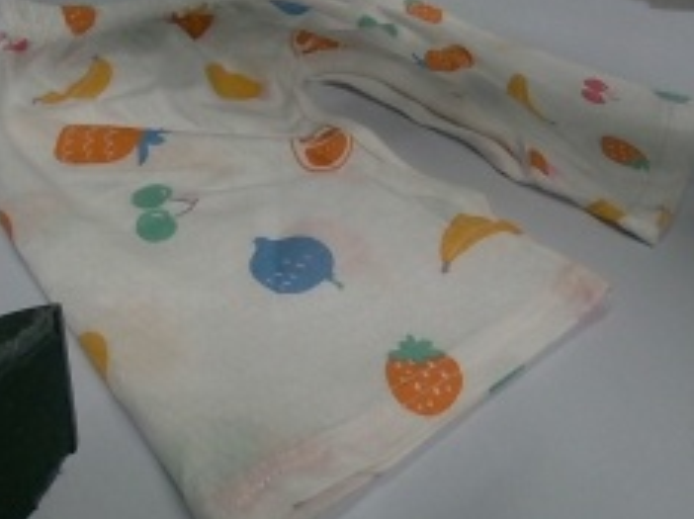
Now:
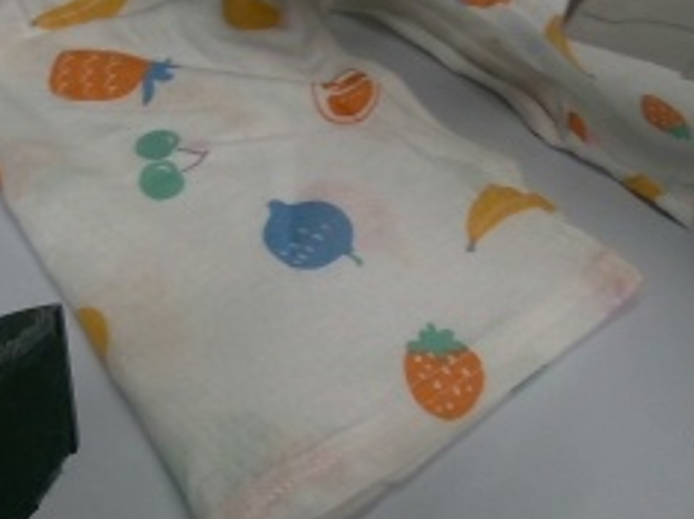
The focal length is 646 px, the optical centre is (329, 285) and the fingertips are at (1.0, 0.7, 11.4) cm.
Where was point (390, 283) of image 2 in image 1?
[369, 302]
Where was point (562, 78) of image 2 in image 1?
[523, 124]
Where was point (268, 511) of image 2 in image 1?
[258, 497]
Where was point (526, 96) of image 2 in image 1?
[490, 140]
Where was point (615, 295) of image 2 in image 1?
[584, 302]
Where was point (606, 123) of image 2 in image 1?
[566, 158]
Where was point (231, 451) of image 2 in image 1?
[223, 449]
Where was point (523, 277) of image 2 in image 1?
[495, 291]
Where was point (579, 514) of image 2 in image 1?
[564, 500]
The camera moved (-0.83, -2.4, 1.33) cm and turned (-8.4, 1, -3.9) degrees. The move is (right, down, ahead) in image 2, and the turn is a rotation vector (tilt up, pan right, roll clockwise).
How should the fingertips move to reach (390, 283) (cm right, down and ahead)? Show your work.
In image 1: (369, 302)
Lens distortion: small
Corrected for the turn = (369, 302) rotated by (8.4, -1, 3.9) degrees = (360, 209)
Parallax in y = 209 - 283 = -74 px
Pixels from centre = 209 - 285 = -76 px
Depth = (focal length * move down - pixels from centre * move ahead) / parallax = (646 * (-2.4) - (-76) * 1.33) / (-74) = (-1550.4 - (-101.08)) / (-74) = -1449.32 / (-74) = 19.6 cm
Right of the camera = (x - centre x) * depth / focal length = (390 - 329) * 19.6 / 646 = 1.9 cm
Down from the camera = (y - centre y) * depth / focal length = (283 - 285) * 19.6 / 646 = -0.1 cm
Offset = (right, down, depth) - fingertips = (1.9, -0.1, 19.6) - (1.0, 0.7, 11.4) = (0.9, -0.8, 8.2) cm
Between the fingers? no
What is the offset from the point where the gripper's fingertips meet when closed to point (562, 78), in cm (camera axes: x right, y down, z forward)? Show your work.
In image 1: (523, 124)
Lens distortion: small
Corrected for the turn = (523, 124) rotated by (8.4, -1, 3.9) degrees = (534, 34)
Parallax in y = 34 - 78 = -44 px
Pixels from centre = 34 - 285 = -251 px
Depth = (focal length * move down - pixels from centre * move ahead) / parallax = (646 * (-2.4) - (-251) * 1.33) / (-44) = (-1550.4 - (-333.83)) / (-44) = -1216.57 / (-44) = 27.6 cm
Right of the camera = (x - centre x) * depth / focal length = (562 - 329) * 27.6 / 646 = 10.0 cm
Down from the camera = (y - centre y) * depth / focal length = (78 - 285) * 27.6 / 646 = -8.8 cm
Offset = (right, down, depth) - fingertips = (10.0, -8.8, 27.6) - (1.0, 0.7, 11.4) = (9.0, -9.5, 16.2) cm
Between the fingers? no
